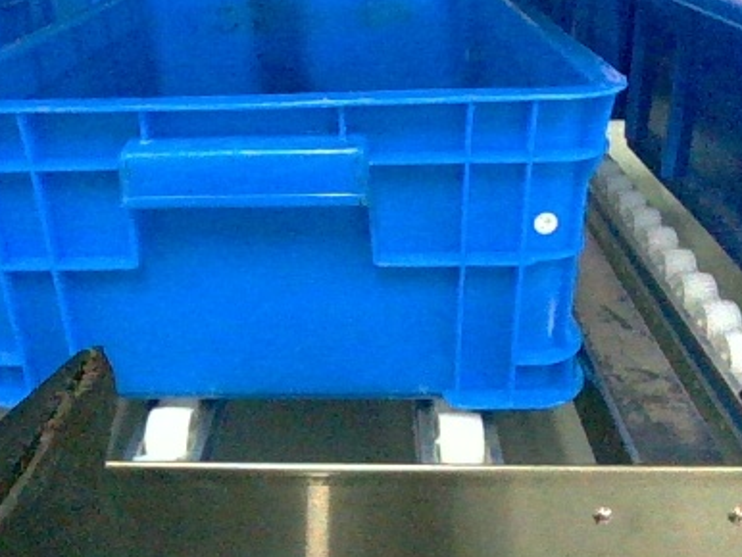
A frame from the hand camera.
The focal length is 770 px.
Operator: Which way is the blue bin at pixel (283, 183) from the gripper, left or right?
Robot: left
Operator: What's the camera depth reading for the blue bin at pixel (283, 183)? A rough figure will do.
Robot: ~31cm
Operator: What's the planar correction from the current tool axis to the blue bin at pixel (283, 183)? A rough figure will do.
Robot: 3cm left; 7cm down
